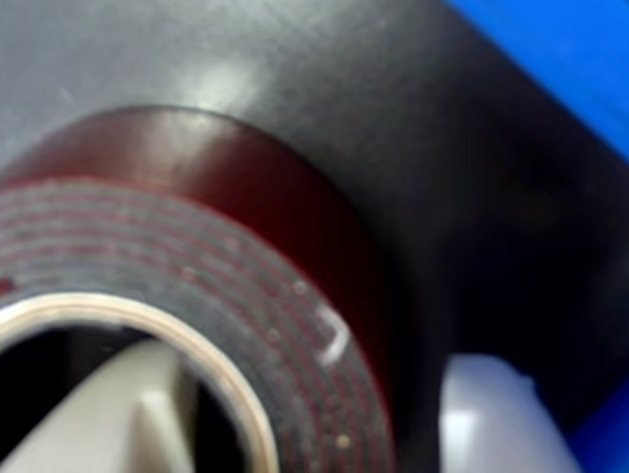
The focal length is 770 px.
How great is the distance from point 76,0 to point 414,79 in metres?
0.073

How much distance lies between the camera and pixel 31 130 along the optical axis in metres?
0.157

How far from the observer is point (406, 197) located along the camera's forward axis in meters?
0.157

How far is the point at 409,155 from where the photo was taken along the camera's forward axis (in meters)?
0.155

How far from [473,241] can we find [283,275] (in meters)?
0.060

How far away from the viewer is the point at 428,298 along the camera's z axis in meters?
0.162

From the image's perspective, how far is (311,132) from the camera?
0.507 feet

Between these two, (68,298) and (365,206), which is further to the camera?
(365,206)

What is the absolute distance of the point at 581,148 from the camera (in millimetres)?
151

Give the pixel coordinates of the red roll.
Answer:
(335, 278)

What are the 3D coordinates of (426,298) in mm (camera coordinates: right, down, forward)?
(24, 13, 162)

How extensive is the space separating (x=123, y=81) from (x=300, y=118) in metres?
0.038

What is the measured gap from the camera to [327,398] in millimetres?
115

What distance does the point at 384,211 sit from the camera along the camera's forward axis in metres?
0.158

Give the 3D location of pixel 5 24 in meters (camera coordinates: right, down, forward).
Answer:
(-0.068, -0.046, 0.151)

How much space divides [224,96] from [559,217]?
0.074m
